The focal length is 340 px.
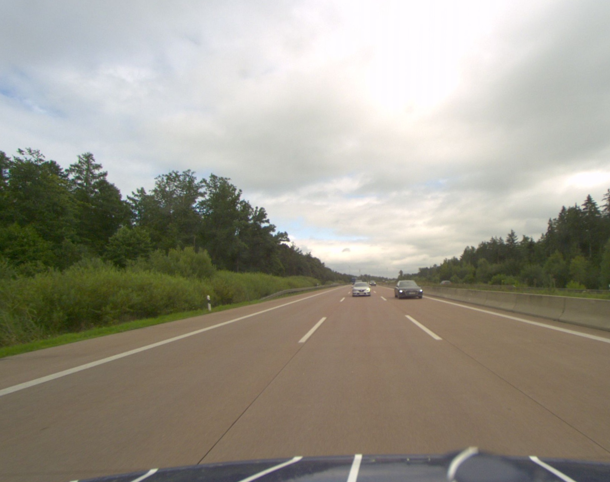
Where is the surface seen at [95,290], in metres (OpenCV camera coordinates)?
(-9.82, 2.56, 18.16)

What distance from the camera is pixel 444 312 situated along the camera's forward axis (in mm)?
15011

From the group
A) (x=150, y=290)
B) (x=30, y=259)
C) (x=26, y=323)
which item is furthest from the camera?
(x=30, y=259)

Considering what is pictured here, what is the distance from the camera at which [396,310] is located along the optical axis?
17.2 metres

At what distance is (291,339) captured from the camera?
32.7ft

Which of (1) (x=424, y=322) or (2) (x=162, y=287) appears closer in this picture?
(1) (x=424, y=322)

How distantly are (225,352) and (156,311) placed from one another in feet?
46.6

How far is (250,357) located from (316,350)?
5.09ft

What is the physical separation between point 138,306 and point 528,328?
63.7 feet

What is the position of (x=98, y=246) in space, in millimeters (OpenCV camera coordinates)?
(-44534, 1907, 84719)

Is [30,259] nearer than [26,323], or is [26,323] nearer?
[26,323]

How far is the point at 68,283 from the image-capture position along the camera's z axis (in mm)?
17990

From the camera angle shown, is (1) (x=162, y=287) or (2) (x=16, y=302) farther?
(1) (x=162, y=287)

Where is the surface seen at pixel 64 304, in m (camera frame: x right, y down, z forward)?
(-10.52, 2.99, 17.05)

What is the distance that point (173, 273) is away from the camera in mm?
32324

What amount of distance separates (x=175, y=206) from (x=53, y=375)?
2900 inches

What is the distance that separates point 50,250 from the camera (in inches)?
2039

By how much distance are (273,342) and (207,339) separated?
7.52 ft

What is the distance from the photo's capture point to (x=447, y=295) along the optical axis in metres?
24.6

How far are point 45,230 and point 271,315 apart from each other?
52765 mm

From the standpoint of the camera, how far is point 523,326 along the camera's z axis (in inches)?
386

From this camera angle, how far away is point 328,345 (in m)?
8.54

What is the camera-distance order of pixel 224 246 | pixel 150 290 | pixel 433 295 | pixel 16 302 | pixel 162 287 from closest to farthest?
pixel 16 302
pixel 150 290
pixel 162 287
pixel 433 295
pixel 224 246
